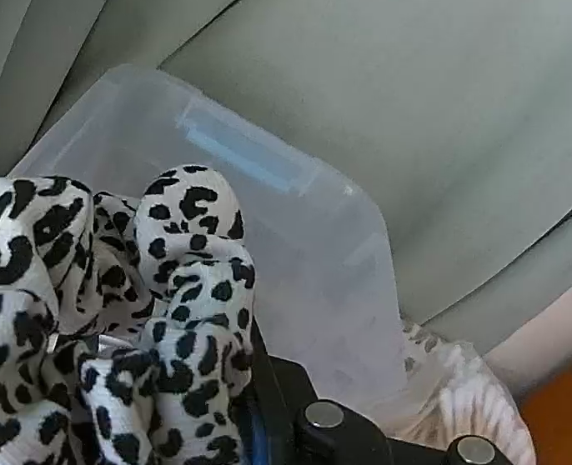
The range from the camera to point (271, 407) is 9 centimeters.
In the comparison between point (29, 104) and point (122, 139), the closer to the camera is point (122, 139).
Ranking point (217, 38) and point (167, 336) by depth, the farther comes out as point (217, 38).
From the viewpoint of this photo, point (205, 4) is 33 centimeters away.
